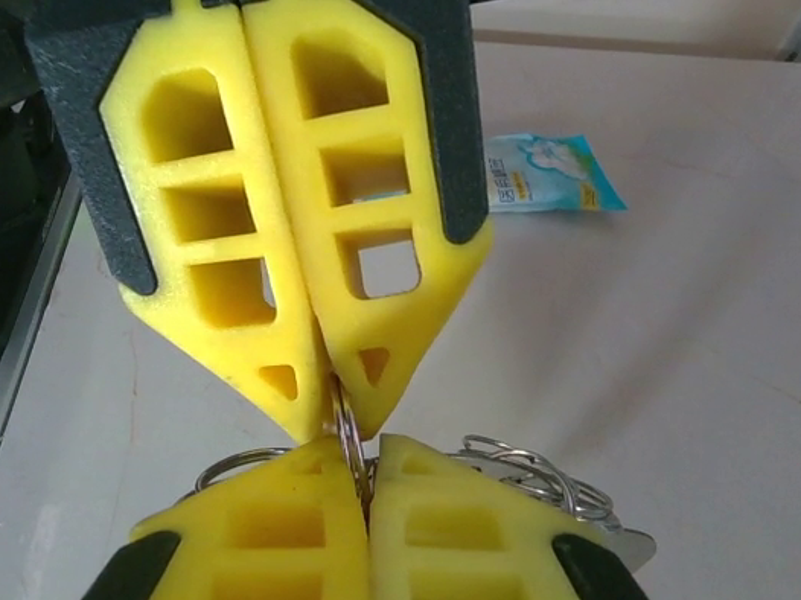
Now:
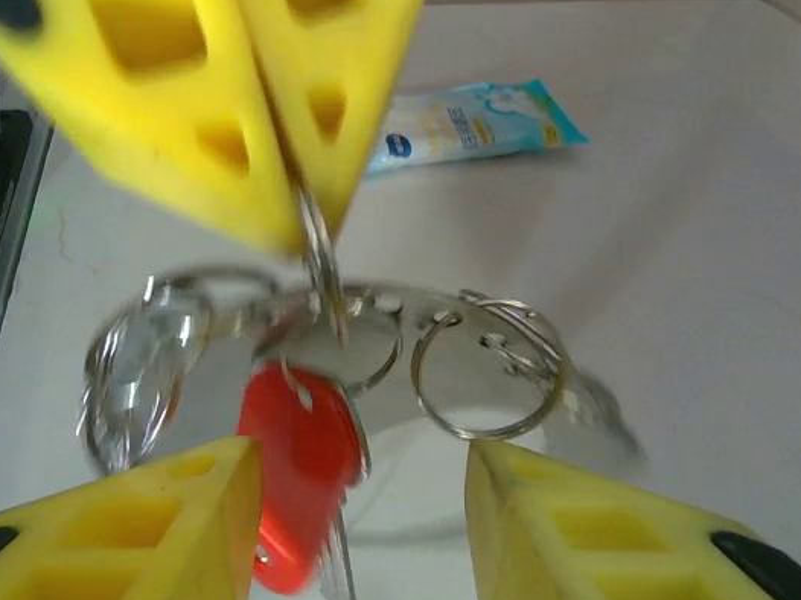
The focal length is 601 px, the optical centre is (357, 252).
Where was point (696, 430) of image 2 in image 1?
[702, 526]
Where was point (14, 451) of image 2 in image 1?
[37, 466]
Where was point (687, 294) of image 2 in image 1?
[708, 380]
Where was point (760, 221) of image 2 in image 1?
[792, 310]
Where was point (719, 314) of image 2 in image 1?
[739, 405]
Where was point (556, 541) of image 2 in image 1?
on the gripper
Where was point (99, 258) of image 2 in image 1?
hidden
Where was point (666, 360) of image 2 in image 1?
[679, 447]
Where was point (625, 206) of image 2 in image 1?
[655, 279]
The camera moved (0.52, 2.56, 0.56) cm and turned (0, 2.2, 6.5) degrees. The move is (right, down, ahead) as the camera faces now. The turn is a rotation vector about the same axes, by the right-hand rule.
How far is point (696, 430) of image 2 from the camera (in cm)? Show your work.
Match in image 1: (702, 526)
Lens distortion: small
With the camera's turn undone = (702, 526) rotated by (0, -2.2, -6.5) degrees = (700, 481)
Parallax in y = 481 - 430 = 51 px
Pixels from centre = 481 - 252 = 229 px
Depth = (focal length · move down - pixels from centre · move ahead) / parallax = (601 · 2.56 - 229 · 0.56) / 51 = (1538.56 - 128.24) / 51 = 1410.32 / 51 = 27.7 cm
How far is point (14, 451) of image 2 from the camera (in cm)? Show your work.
Match in image 1: (37, 466)
Lens distortion: small
With the camera's turn undone = (37, 466) rotated by (0, -2.2, -6.5) degrees = (34, 507)
Parallax in y = 507 - 451 = 56 px
Pixels from centre = 507 - 252 = 255 px
Depth = (focal length · move down - pixels from centre · move ahead) / parallax = (601 · 2.56 - 255 · 0.56) / 56 = (1538.56 - 142.8) / 56 = 1395.76 / 56 = 24.9 cm
